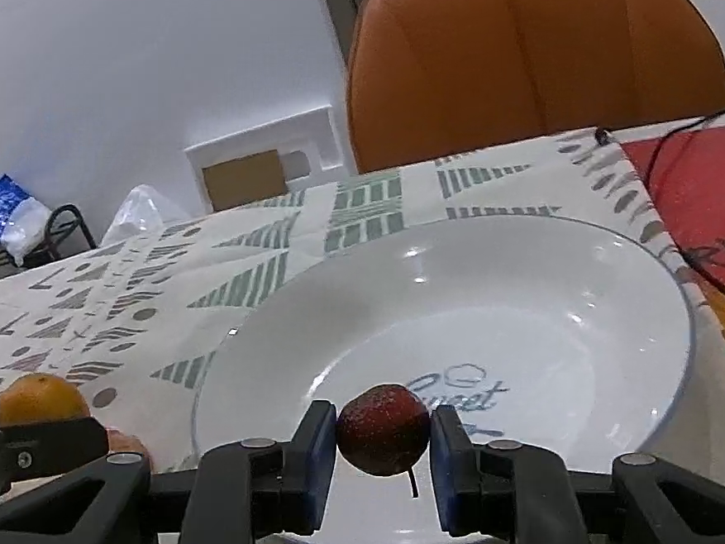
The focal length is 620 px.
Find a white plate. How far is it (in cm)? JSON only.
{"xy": [555, 336], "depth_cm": 27.2}
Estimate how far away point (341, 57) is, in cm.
164.8
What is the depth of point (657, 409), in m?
0.180
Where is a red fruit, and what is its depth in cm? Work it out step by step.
Pixel: (385, 422)
Opposite edges: (383, 384), (383, 475)
Size in pixels = 475 - 384 = 91 px
Actual size ≈ 2.0 cm
Distance from the camera = focal length * actual size / size in pixels = 620 * 2.0 / 91 = 13.6 cm
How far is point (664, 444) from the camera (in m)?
0.204
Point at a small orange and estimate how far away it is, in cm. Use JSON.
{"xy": [40, 396], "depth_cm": 19.2}
